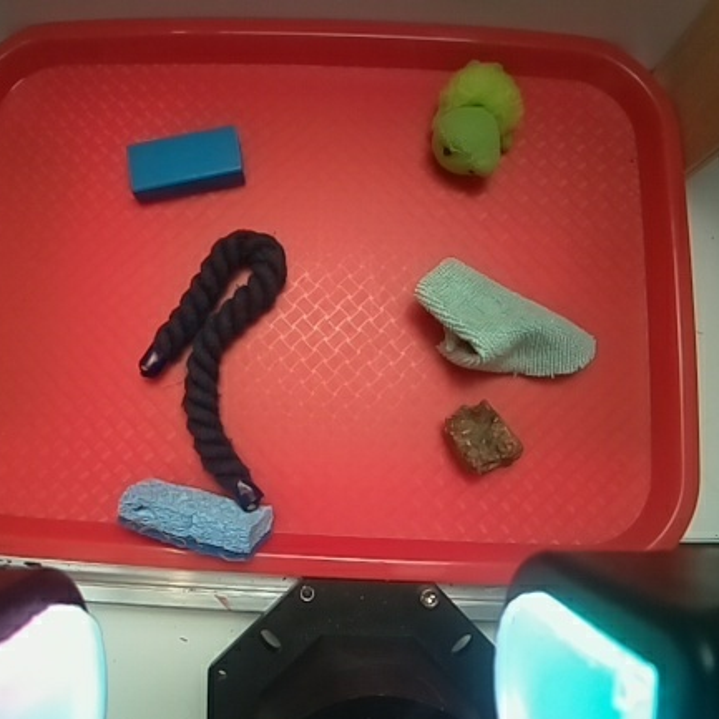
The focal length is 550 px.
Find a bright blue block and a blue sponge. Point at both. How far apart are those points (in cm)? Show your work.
Bright blue block: pixel (186, 161), depth ≈ 28.9 cm
Blue sponge: pixel (193, 517), depth ≈ 26.4 cm
Offset across the image ≈ 18.4 cm
Depth offset = 28.9 - 26.4 = 2.5 cm
Total distance = sqrt(offset across the image^2 + depth offset^2) = sqrt(18.4^2 + 2.5^2) = 18.6 cm
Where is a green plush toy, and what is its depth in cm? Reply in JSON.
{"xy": [474, 115], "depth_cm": 27.2}
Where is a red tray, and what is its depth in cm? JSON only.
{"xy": [308, 37], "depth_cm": 29.1}
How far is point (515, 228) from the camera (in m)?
0.294
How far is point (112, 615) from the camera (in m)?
0.282
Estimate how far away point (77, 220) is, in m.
0.298
